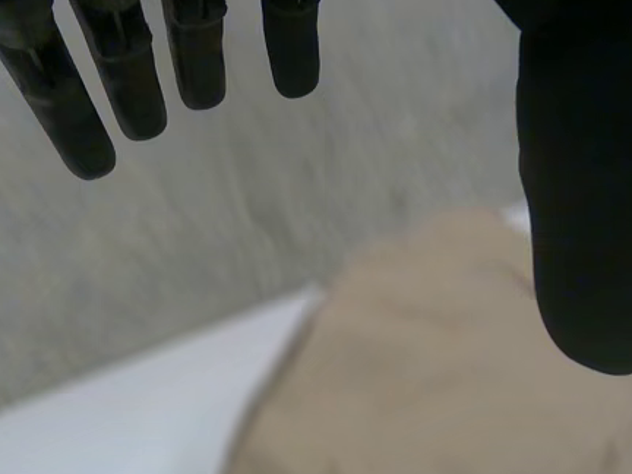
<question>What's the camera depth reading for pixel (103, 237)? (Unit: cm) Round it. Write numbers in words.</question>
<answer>sixty-four centimetres</answer>
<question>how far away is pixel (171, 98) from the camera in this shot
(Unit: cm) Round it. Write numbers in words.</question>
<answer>sixty-five centimetres</answer>
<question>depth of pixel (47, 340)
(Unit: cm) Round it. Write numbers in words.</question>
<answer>sixty-three centimetres</answer>
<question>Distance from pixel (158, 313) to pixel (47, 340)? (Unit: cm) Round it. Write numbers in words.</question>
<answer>thirteen centimetres</answer>
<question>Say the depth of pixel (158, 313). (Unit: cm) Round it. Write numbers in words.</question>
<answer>sixty-eight centimetres</answer>
